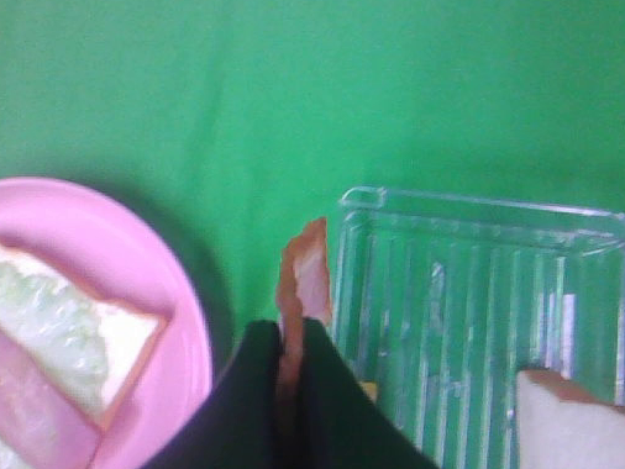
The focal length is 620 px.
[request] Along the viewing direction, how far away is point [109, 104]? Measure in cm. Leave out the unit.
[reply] 36.2
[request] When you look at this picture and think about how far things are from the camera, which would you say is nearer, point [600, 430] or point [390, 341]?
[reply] point [600, 430]
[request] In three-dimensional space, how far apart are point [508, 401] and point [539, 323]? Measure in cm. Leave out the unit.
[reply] 4.3
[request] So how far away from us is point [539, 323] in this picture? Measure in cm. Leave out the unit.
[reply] 33.4
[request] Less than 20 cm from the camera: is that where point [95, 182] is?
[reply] nope
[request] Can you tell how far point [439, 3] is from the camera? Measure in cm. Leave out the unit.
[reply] 35.2
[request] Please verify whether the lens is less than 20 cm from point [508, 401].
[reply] nope
